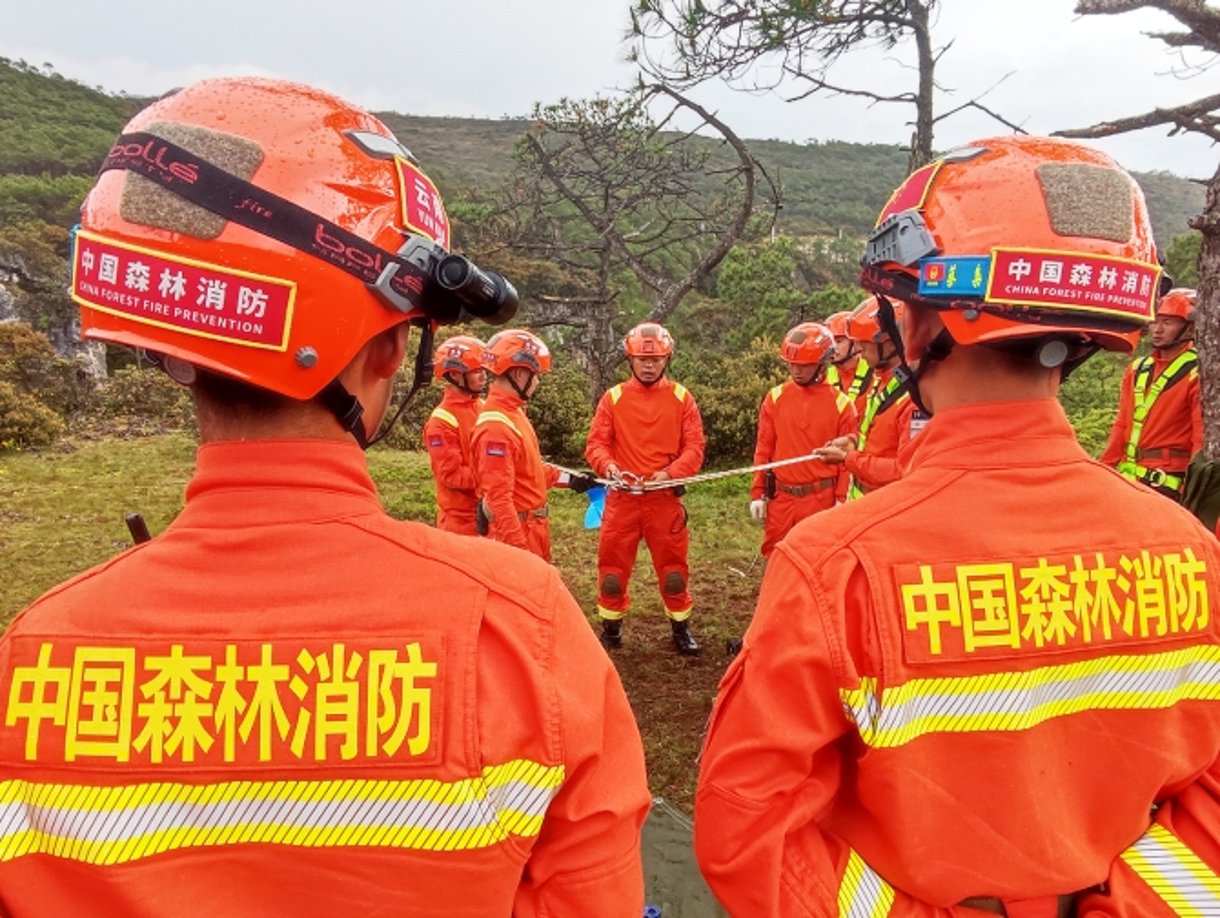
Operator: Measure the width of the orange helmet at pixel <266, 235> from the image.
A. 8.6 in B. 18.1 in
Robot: A
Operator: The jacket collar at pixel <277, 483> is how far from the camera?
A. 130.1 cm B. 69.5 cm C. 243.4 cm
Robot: B
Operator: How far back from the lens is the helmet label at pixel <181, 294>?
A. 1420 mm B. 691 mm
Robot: B
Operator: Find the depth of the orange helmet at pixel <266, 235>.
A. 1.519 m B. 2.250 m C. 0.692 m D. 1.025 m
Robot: C
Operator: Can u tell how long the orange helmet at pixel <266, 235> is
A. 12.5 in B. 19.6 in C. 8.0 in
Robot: A
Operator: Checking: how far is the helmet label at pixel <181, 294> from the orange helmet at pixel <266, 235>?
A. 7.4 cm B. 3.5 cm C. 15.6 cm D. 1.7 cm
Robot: A
